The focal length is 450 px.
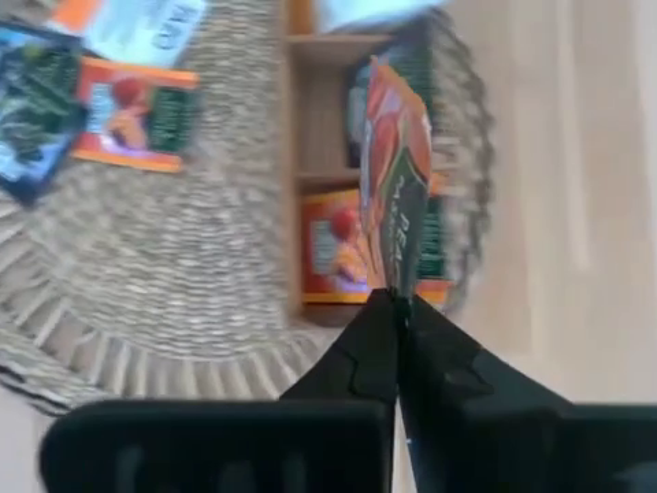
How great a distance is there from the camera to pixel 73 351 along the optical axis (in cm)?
28.5

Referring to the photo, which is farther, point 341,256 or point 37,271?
point 37,271

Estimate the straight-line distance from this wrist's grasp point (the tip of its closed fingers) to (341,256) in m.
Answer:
0.147

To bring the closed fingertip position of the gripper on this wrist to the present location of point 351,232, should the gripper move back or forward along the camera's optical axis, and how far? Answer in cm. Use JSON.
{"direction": "forward", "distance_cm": 14.9}

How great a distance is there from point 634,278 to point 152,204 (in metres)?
0.327

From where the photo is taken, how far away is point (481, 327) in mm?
294

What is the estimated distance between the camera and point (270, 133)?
29.5 cm

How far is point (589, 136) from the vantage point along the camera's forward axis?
30.2 cm

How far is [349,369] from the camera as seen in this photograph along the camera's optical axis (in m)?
0.068

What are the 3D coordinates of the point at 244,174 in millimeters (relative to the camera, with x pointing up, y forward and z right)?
(47, 294, -54)

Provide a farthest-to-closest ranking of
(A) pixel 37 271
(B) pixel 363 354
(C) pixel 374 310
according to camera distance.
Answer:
(A) pixel 37 271 → (C) pixel 374 310 → (B) pixel 363 354

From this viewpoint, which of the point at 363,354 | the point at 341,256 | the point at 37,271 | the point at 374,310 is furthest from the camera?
the point at 37,271

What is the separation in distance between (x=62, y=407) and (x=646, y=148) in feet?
1.391

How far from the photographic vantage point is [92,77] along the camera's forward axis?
0.294m

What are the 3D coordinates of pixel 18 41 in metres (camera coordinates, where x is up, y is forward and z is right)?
(0.131, 0.292, -0.199)

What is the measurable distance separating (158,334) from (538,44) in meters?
0.323

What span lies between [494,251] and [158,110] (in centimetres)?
24.1

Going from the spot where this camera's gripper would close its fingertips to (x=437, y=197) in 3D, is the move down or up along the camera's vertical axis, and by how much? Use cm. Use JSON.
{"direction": "up", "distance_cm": 5.1}

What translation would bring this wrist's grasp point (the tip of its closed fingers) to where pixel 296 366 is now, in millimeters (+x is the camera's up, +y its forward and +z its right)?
(-58, 179, -35)

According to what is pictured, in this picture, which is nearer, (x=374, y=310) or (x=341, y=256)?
(x=374, y=310)

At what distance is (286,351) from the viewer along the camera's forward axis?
0.288 metres

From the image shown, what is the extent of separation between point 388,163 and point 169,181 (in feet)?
0.696

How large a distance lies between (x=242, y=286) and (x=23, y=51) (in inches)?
8.13

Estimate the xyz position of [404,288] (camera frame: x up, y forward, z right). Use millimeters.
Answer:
(-9, 100, 17)

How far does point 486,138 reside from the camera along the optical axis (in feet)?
0.986

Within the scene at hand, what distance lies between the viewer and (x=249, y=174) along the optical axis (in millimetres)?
294
